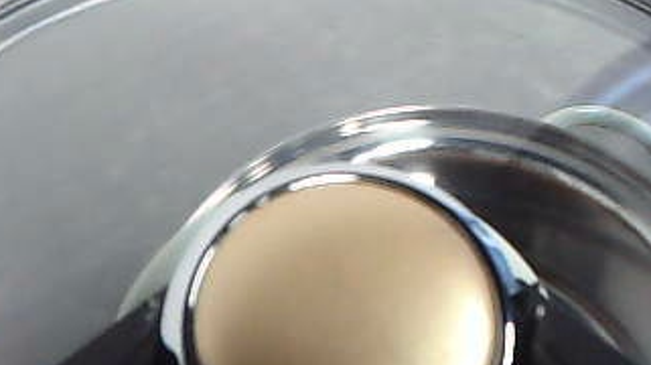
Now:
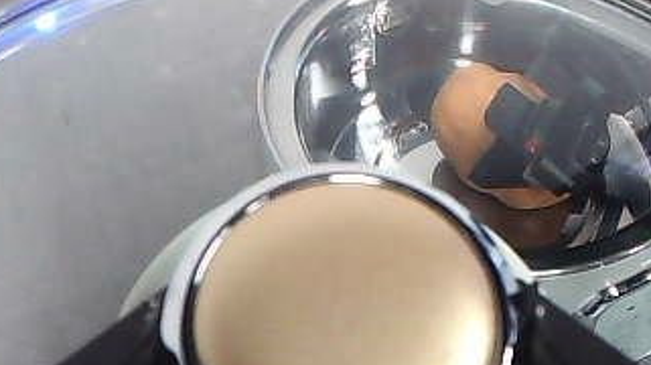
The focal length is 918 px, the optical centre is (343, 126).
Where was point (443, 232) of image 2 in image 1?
moved
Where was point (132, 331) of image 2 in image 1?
on the gripper
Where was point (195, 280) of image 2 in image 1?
moved
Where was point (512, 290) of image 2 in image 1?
on the gripper
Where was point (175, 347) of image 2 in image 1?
on the gripper
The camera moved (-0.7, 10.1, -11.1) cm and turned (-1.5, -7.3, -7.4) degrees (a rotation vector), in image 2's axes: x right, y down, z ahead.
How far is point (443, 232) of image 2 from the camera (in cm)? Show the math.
In image 1: it moved, so can't triangulate
Estimated depth ≈ 11.0 cm
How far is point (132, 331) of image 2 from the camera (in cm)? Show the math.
In image 1: it moves with the camera, so can't triangulate
Estimated depth ≈ 11.2 cm
